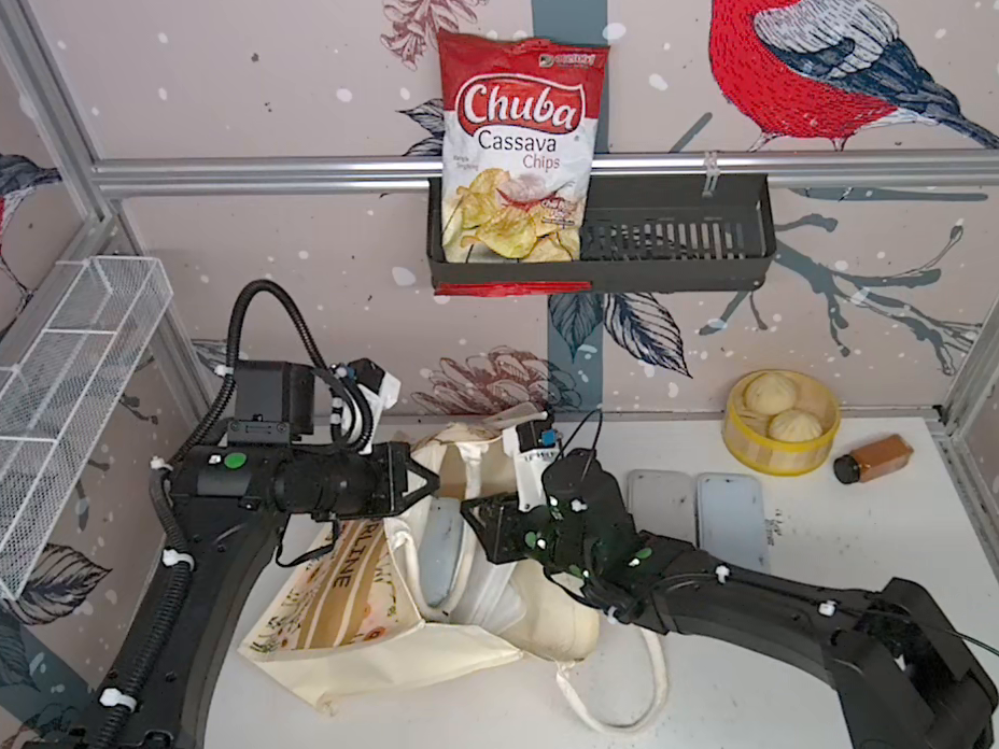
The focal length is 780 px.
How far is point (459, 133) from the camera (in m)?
0.860
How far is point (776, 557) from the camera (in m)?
1.045
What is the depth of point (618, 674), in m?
0.959
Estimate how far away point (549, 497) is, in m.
0.704
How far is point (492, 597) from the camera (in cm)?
91.2
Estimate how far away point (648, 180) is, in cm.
90.4
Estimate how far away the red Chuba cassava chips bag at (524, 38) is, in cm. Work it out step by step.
Real span ~ 18.3 cm
Edges: (439, 29), (609, 46)
Span in the image = sqrt((609 - 439)**2 + (46 - 29)**2) = 171 px
Depth = focal length * real span / span in the image = 780 * 18.3 / 171 = 83.5 cm
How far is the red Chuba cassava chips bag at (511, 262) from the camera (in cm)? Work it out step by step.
Real span ~ 15.7 cm
Edges: (444, 262), (578, 263)
Span in the image = sqrt((578 - 444)**2 + (263 - 262)**2) = 134 px
Depth = focal length * real span / span in the image = 780 * 15.7 / 134 = 91.4 cm
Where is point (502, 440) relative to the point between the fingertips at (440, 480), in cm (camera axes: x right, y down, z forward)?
6.1, -4.2, 1.9
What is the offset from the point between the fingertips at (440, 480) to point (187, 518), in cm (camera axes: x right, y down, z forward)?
-13.9, 2.7, -26.2
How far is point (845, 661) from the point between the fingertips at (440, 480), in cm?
43.1
